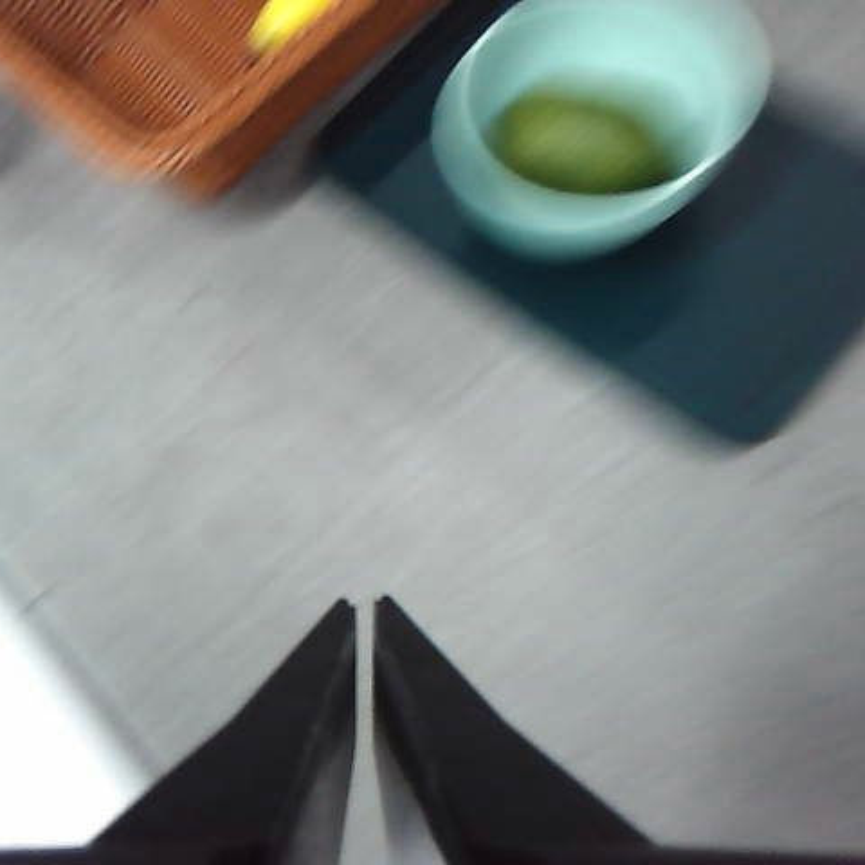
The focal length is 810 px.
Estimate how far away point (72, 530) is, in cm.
37.2
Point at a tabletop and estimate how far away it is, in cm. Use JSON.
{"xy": [312, 435], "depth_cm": 36.8}
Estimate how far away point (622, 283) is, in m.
0.367
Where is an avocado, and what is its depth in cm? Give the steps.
Position in the image: (579, 143)
Opposite edges: (491, 125), (676, 162)
Apparent size = √((676 − 491)² + (162 − 125)²) = 189 px
Physical size ≈ 8.1 cm
Distance = focal length × physical size / apparent size = 810 × 8.1 / 189 = 34.7 cm
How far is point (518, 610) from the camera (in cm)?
32.1
